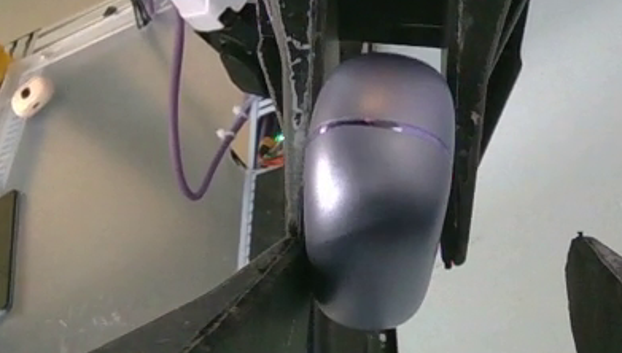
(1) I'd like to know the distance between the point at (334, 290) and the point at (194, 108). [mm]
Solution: The distance is about 622 millimetres.
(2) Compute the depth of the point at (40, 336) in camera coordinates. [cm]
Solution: Around 67.5 centimetres.
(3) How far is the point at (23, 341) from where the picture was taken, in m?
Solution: Its depth is about 0.684 metres.
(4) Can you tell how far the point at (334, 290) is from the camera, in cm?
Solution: That's 12.8 centimetres.
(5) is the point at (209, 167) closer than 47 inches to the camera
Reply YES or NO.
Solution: YES.
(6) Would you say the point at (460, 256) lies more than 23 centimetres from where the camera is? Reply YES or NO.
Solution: NO.
